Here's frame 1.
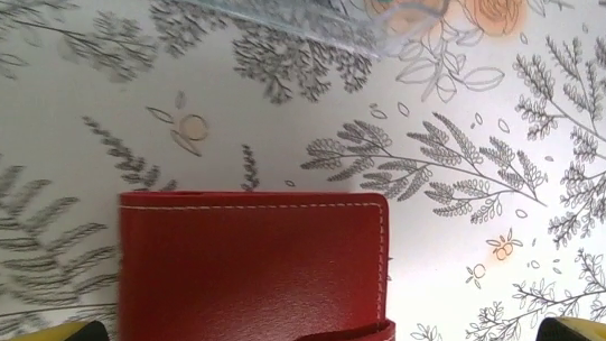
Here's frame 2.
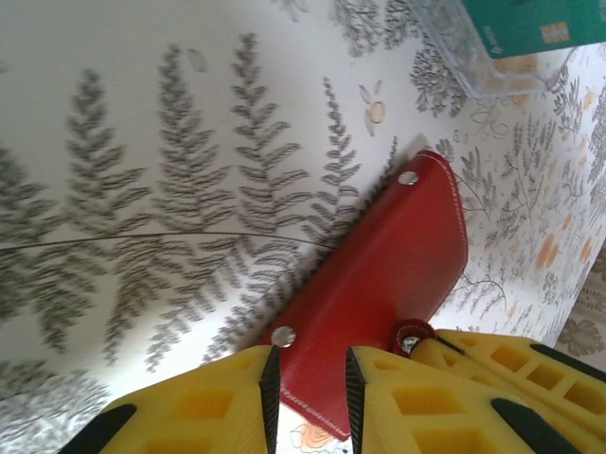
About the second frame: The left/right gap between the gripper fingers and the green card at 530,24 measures 82 mm to the right.
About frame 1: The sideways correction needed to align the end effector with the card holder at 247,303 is 19 mm to the left.
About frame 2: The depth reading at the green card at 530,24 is 138 mm.
